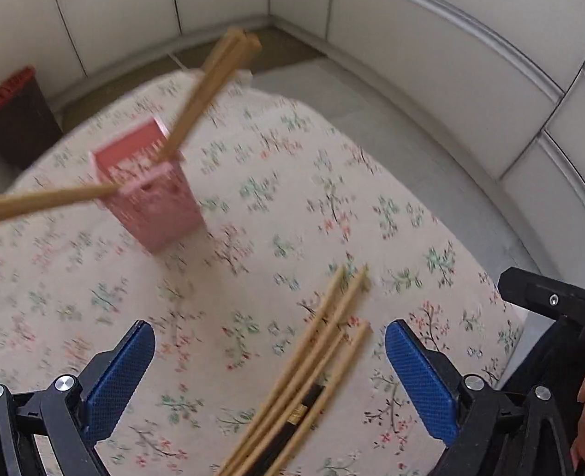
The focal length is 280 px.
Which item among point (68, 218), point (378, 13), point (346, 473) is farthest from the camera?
point (378, 13)

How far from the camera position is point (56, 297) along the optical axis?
238 millimetres

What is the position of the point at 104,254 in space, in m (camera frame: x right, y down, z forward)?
(-0.209, 0.017, 0.268)

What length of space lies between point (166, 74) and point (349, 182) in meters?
0.88

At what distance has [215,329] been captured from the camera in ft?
0.81

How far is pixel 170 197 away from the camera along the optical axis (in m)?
0.21

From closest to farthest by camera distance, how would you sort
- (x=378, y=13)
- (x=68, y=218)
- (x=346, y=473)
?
(x=346, y=473), (x=68, y=218), (x=378, y=13)

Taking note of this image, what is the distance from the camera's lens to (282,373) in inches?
9.15

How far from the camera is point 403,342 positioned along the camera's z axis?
3.73 inches

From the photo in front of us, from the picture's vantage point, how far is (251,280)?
0.889ft

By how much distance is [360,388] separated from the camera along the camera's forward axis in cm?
23.3

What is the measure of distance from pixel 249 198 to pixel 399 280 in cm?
18.4

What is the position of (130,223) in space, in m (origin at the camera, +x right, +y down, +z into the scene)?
(-0.134, -0.013, 0.209)

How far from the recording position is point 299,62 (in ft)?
2.95

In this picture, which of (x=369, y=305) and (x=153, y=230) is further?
(x=369, y=305)

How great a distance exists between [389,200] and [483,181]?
56.5 cm

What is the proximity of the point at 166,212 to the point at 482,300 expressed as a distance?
1.154 feet

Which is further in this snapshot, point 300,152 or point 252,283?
point 300,152

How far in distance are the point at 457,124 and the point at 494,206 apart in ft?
0.86

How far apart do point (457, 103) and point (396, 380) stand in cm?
68.4

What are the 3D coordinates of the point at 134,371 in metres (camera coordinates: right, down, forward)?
(-0.056, 0.048, 0.083)

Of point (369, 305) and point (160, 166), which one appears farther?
point (369, 305)

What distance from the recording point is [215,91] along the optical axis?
144mm
